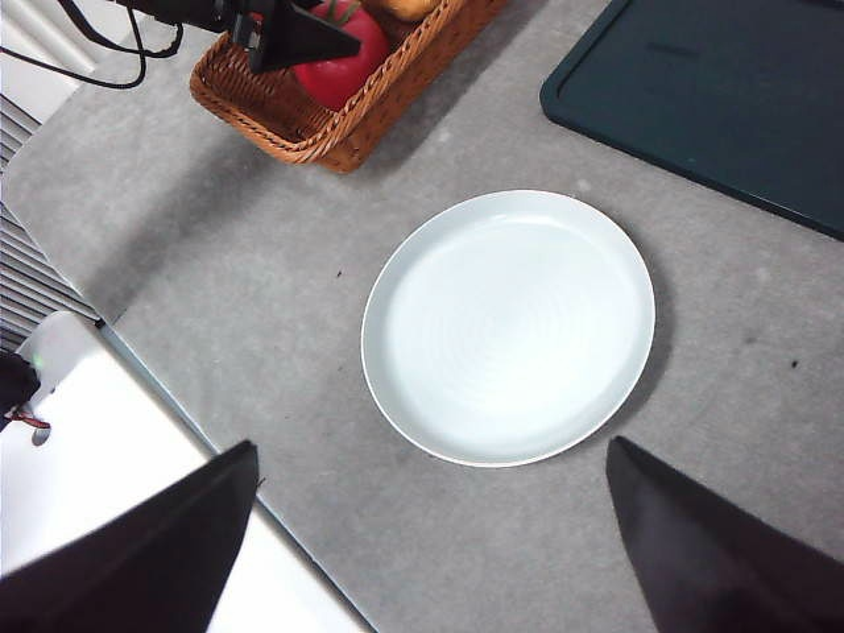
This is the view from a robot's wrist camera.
Q1. How far is it, along the gripper's heading, from the fingertips to the white plate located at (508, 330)? A rough figure will do.
A1. roughly 25 cm

Q2. how far is the tomato away from the gripper tips
A rough figure will do.
A2. roughly 41 cm

Q3. what sideways move puts the gripper in line with the white plate? A rough figure will do.
A3. right 5 cm

